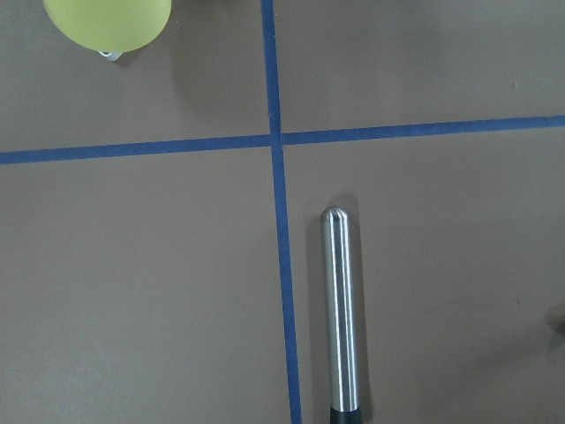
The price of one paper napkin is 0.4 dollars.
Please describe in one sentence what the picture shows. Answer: The picture shows a shiny metal rod lying on a grey surface marked with crossing blue lines, with a yellow-green rounded object partly visible at the top left.
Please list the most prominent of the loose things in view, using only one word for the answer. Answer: Rod
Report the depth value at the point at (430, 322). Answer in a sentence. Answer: The point at (430, 322) is at a depth of 0.367 m.
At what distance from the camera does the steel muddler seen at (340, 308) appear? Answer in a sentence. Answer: Seen from the camera, the steel muddler seen at (340, 308) lies at a depth of 0.350 m.
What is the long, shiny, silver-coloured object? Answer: It is a metal rod with a rounded end.
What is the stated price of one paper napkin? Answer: The stated price is 0.4 dollars.
